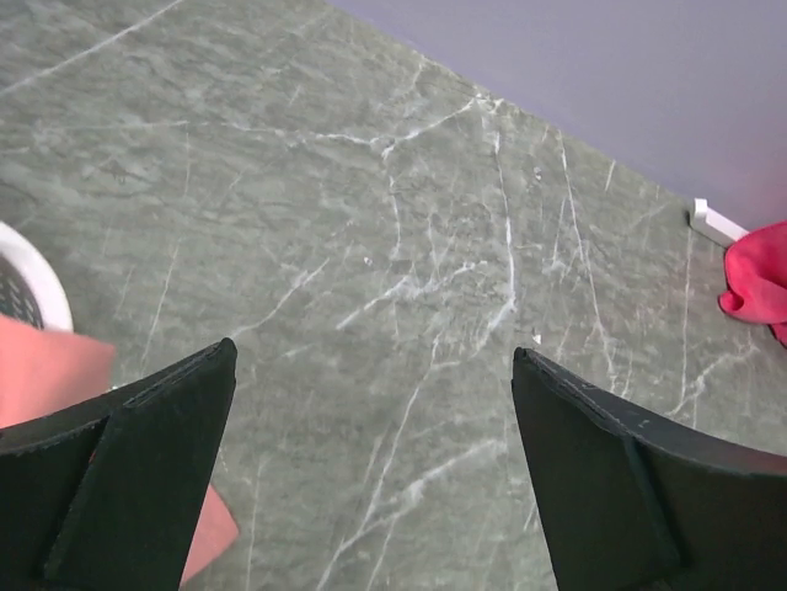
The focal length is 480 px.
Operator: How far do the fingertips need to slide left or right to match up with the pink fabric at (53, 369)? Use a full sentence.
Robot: To line the gripper up with the pink fabric at (53, 369), it needs to move 12.6 cm to the left.
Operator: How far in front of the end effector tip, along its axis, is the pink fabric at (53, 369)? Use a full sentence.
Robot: Along where the gripper points, the separation between its tips and the pink fabric at (53, 369) is 1.4 cm.
